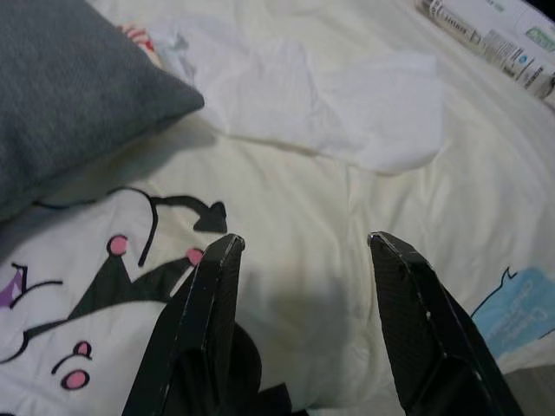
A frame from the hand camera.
Less than 13 in from the camera: is that where the crumpled white tissue near (348, 105) is? Yes or no?
yes
depth from camera for the spot at (388, 319)
(Unit: inches)
around 3.7 in
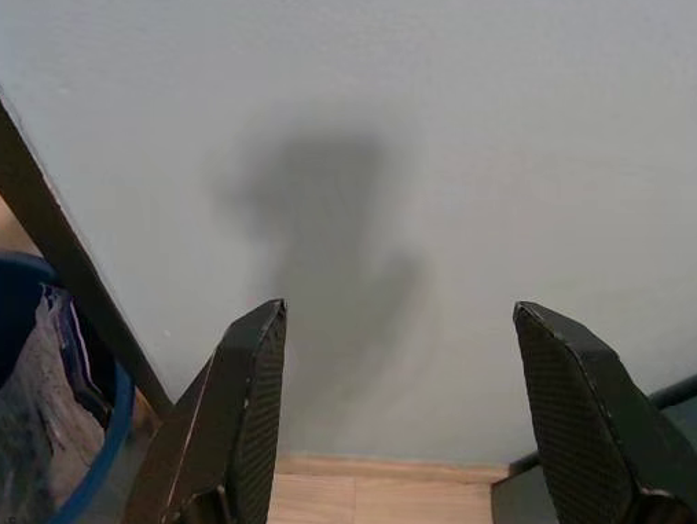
Less than 9.9 in from the camera: is that where the pale blue wall near (466, 87) is? Yes or no?
yes
depth from camera for the spot at (113, 256)
(Unit: inches)
around 11.6 in
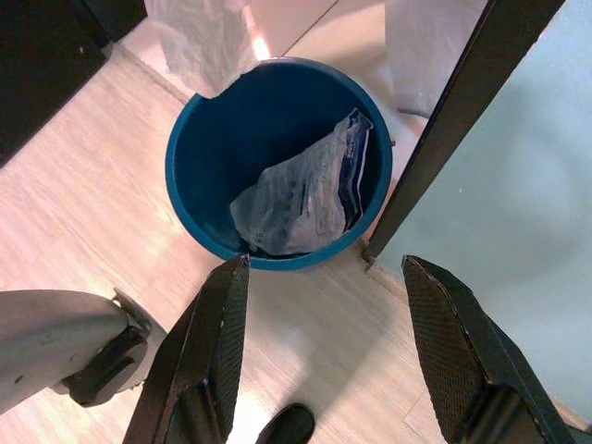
Less than 22 in from the camera: is that where the bin near (277, 157) is? Yes or no?
no
depth from camera for the spot at (395, 56)
(Unit: inches)
around 23.2 in
